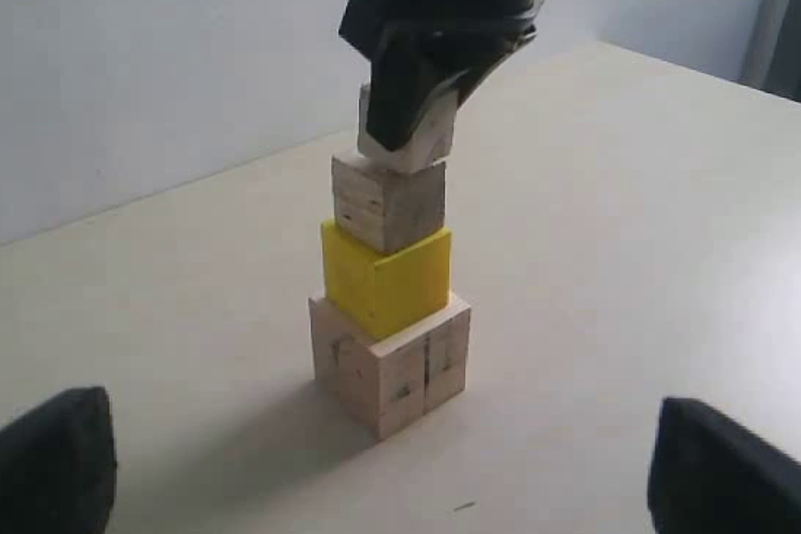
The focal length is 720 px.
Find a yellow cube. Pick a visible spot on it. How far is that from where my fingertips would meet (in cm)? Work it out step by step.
Where the fingertips would meet: pixel (393, 445), depth: about 12.0 cm
Yellow cube: pixel (388, 292), depth: about 43.5 cm
Forward = object depth - fingertip depth = 43.5 - 12.0 = 31.5 cm
Right of the fingertips: about 0.2 cm
Down from the fingertips: about -0.8 cm
Distance = sqrt(forward^2 + right^2 + down^2) = sqrt(31.5^2 + 0.2^2 + (-0.8)^2) = 31.5 cm
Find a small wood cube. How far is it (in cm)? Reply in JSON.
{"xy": [388, 381], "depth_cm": 45.8}
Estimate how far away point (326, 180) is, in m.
0.777
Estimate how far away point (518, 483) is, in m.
0.456
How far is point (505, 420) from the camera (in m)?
0.498
